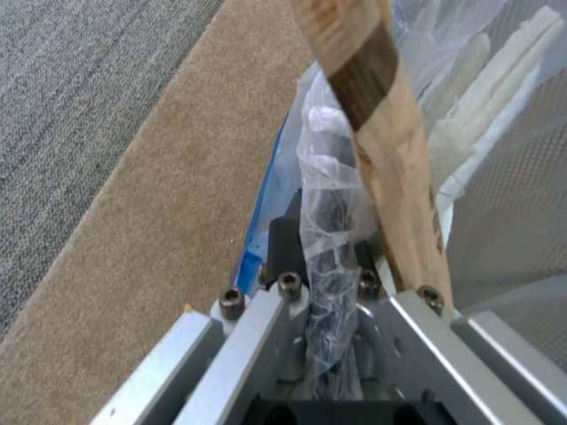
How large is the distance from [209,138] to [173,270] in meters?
0.142

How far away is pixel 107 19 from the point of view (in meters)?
0.426

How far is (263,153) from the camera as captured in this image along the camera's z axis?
15.66 inches

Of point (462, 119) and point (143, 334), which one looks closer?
point (462, 119)

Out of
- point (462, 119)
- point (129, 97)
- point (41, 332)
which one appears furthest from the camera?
point (129, 97)

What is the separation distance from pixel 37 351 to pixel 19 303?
0.047 m

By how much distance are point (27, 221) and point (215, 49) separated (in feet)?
0.967

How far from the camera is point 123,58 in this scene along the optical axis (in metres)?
0.408

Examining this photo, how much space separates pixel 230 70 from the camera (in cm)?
43.0

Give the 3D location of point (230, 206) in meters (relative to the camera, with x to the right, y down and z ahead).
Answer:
(-0.067, -0.008, 0.364)

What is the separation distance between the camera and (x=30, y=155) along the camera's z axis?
0.343 metres

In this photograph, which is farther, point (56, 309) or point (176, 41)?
point (176, 41)

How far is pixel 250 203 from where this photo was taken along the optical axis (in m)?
0.370

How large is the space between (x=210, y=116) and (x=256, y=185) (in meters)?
0.100

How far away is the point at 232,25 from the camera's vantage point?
1.511ft

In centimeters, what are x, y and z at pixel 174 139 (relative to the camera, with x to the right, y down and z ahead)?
(-14.4, -7.6, 38.0)

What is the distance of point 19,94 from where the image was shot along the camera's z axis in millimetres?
367

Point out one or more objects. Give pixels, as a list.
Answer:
- crinkly liner bag [331, 195]
